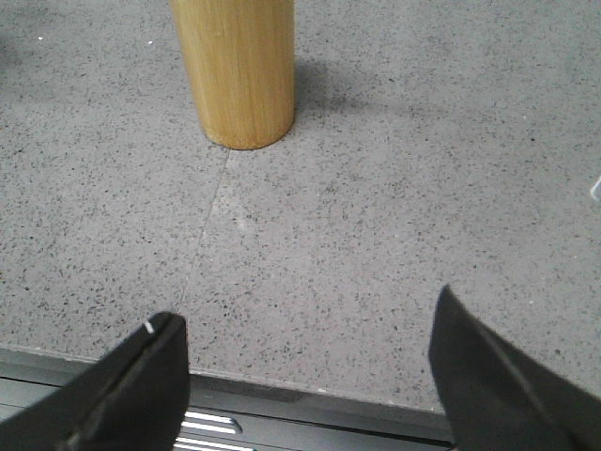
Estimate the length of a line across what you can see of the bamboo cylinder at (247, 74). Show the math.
Physical span ~ 7.6 cm
Edges: (188, 75), (294, 74)
Span in the image = sqrt((294 - 188)**2 + (75 - 74)**2) = 106 px
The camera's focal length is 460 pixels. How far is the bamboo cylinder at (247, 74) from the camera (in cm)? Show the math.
Depth = focal length * physical span / span in the image = 460 * 7.6 / 106 = 33.0 cm
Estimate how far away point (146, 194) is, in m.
0.346
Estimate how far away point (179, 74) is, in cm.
42.1
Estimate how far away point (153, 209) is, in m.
0.338
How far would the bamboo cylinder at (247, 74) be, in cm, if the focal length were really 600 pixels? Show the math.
Depth = focal length * physical span / span in the image = 600 * 7.6 / 106 = 43.0 cm
